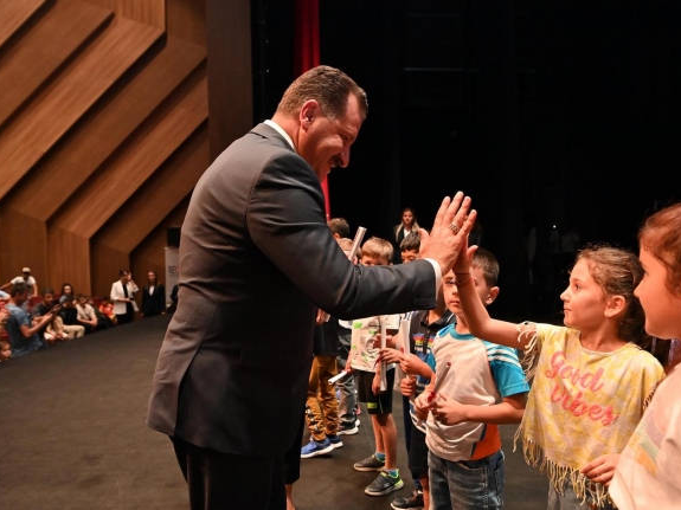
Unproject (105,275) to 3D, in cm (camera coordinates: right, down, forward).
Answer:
(-405, 35, 1165)

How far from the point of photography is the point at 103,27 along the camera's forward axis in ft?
36.9

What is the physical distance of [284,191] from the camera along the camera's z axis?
49.1 inches

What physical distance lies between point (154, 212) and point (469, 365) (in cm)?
1064

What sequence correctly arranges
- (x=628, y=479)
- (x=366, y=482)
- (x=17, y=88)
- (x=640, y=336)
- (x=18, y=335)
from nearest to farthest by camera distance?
(x=628, y=479) < (x=640, y=336) < (x=366, y=482) < (x=18, y=335) < (x=17, y=88)

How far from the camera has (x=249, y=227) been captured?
1.25 metres

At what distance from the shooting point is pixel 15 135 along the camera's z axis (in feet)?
35.8

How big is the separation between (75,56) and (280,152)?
1118cm

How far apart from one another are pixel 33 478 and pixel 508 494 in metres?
2.23

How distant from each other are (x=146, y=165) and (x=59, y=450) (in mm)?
8611

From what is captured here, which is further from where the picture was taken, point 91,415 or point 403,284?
point 91,415

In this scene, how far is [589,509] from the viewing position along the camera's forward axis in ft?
5.00

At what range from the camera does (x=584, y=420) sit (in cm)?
151

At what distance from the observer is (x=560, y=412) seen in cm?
155

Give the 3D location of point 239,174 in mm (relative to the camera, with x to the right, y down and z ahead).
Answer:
(-191, -153, 1284)

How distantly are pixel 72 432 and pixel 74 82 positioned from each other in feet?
28.0

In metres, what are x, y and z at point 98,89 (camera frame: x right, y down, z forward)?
(-3.99, -2.74, 11.12)

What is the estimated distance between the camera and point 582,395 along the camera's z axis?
1512mm

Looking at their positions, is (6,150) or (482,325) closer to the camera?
(482,325)

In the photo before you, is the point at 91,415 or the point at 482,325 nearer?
the point at 482,325

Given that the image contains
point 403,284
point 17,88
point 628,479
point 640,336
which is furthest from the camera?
point 17,88

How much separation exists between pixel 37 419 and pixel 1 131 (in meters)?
8.11

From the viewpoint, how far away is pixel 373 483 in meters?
3.03
